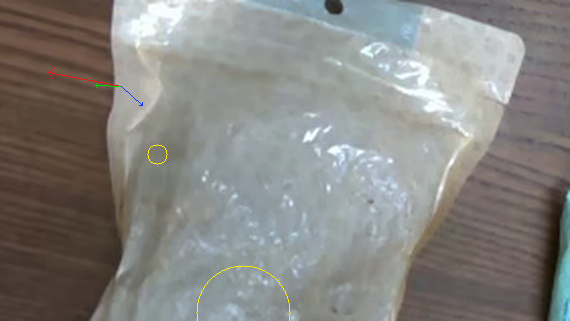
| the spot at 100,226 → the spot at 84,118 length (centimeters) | 4 |
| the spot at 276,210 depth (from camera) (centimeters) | 25 |
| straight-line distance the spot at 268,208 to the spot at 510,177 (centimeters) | 11 |
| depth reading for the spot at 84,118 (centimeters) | 29 |
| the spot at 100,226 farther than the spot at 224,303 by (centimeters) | 4 |
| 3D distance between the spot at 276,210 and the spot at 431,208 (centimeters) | 6 |
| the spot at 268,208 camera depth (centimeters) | 25 |
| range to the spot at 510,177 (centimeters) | 28 |
